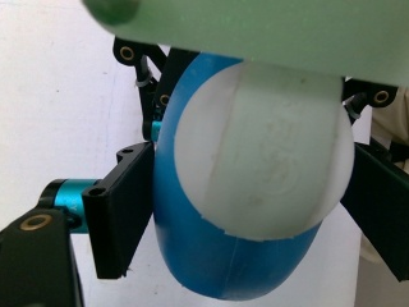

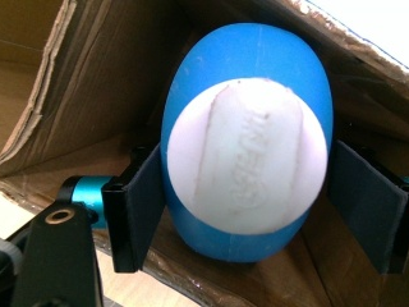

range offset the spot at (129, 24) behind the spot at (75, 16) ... 37 mm
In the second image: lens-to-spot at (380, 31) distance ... 215 mm
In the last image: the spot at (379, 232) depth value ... 74 mm
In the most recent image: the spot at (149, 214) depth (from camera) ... 84 mm
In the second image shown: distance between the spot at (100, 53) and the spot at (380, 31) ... 219 mm
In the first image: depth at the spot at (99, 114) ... 335 mm
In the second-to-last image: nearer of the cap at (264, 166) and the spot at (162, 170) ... the cap at (264, 166)
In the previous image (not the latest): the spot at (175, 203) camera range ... 95 mm
